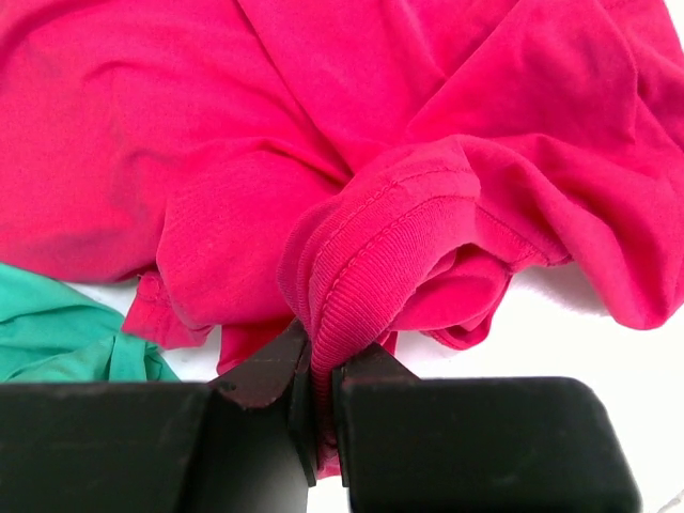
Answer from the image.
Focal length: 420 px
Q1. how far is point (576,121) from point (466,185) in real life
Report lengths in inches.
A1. Just about 5.0 inches.

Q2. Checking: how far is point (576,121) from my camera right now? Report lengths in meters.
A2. The camera is 0.213 meters from point (576,121).

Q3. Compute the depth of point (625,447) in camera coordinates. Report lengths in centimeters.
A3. Point (625,447) sits about 23.8 centimeters away.

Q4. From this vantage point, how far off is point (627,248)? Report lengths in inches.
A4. Point (627,248) sits about 7.9 inches away.

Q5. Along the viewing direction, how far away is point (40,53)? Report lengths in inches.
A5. That's 9.8 inches.

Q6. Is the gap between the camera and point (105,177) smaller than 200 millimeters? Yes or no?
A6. No

